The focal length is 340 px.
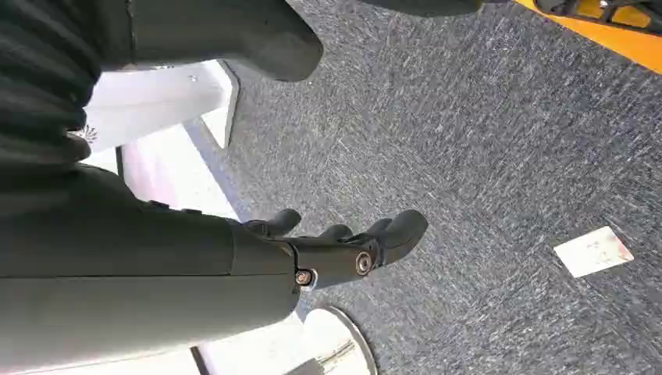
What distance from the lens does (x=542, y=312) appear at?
60.7cm

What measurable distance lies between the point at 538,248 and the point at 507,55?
33.2 cm

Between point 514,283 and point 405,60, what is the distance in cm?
48.5

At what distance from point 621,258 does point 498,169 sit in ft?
0.71

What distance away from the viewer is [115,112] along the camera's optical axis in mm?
1094

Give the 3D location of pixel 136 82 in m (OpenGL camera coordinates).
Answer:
(-0.685, 0.377, -1.175)

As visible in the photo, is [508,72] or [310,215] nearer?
[508,72]

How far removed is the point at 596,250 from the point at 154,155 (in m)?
2.15

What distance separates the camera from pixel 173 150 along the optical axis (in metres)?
1.81

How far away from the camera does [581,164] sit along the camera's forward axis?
505 millimetres

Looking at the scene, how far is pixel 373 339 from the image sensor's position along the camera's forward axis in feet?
3.30

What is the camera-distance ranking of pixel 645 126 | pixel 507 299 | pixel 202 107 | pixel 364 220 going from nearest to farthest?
pixel 645 126
pixel 507 299
pixel 364 220
pixel 202 107

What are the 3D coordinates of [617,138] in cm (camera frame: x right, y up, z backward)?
(40.0, 7.1, -46.6)

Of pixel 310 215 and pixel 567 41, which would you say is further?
pixel 310 215

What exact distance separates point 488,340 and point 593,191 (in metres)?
0.38

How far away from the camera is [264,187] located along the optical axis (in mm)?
1255

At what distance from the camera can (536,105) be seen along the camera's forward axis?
1.741 ft

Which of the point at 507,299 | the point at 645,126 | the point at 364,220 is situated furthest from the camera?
the point at 364,220

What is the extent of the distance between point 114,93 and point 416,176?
102.1cm

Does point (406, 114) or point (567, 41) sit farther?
point (406, 114)

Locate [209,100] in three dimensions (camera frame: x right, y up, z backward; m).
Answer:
(-0.470, 0.345, -1.298)

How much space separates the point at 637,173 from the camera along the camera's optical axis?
460mm

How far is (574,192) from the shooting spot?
0.52 metres
